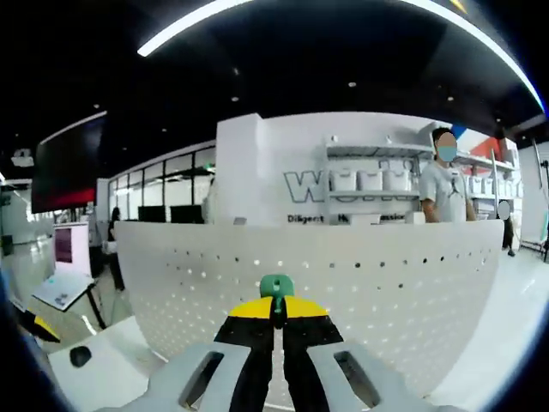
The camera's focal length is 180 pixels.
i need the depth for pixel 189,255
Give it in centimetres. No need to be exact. 22 centimetres from the camera.
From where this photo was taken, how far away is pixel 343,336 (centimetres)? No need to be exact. The camera is 17 centimetres from pixel 343,336.
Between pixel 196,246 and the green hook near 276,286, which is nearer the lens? The green hook near 276,286 is in front.
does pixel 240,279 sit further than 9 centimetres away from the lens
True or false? true
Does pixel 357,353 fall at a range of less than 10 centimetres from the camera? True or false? true
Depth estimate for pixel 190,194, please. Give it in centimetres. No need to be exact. 375 centimetres.
